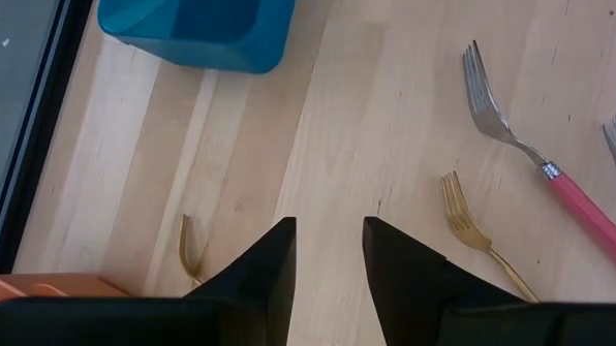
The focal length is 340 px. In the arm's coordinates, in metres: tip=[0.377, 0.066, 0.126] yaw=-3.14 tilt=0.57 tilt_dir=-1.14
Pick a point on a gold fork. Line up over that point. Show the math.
Gold fork: at (478, 239)
Where the gripper would land: (361, 228)
Error right in the picture ≈ 0.073 m
Error up in the picture ≈ -0.007 m
Picture right, in the arm's axes = (cos(yaw), sin(yaw)) = (cos(-3.14), sin(-3.14)) = (-1.000, -0.002)
Picture up, in the arm's axes = (-sin(yaw), cos(yaw)) = (0.002, -1.000)
Move = error right × picture right + error up × picture up = 0.073 × (-1.000, -0.002) + (-0.007) × (0.002, -1.000) = (-0.073, 0.007) m
New position = tip + move = (0.377, 0.066) + (-0.073, 0.007) = (0.304, 0.073) m
Distance to move = √((-0.073)² + 0.007²) = 0.073 m
Lined up before moving (within 0.02 m)? 0.073 ≥ 0.02, so no
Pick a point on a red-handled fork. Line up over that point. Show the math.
Red-handled fork: at (582, 208)
Where the gripper would land: (361, 228)
Error right in the picture ≈ 0.129 m
Error up in the picture ≈ 0.011 m
Picture right, in the arm's axes = (cos(yaw), sin(yaw)) = (cos(-3.14), sin(-3.14)) = (-1.000, -0.002)
Picture up, in the arm's axes = (-sin(yaw), cos(yaw)) = (0.002, -1.000)
Move = error right × picture right + error up × picture up = 0.129 × (-1.000, -0.002) + 0.011 × (0.002, -1.000) = (-0.129, -0.011) m
New position = tip + move = (0.377, 0.066) + (-0.129, -0.011) = (0.248, 0.055) m
Distance to move = √((-0.129)² + (-0.011)²) = 0.129 m
Lined up before moving (within 0.02 m)? 0.129 ≥ 0.02, so no
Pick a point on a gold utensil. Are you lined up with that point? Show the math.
Gold utensil: at (183, 250)
Where the gripper would land: (361, 228)
Error right in the picture ≈ -0.142 m
Error up in the picture ≈ -0.018 m
Picture right, in the arm's axes = (cos(yaw), sin(yaw)) = (cos(-3.14), sin(-3.14)) = (-1.000, -0.002)
Picture up, in the arm's axes = (-sin(yaw), cos(yaw)) = (0.002, -1.000)
Move = error right × picture right + error up × picture up = -0.142 × (-1.000, -0.002) + (-0.018) × (0.002, -1.000) = (0.142, 0.018) m
New position = tip + move = (0.377, 0.066) + (0.142, 0.018) = (0.519, 0.084) m
Distance to move = √(0.142² + 0.018²) = 0.143 m
Lined up (within 0.02 m)? 0.143 ≥ 0.02, so no
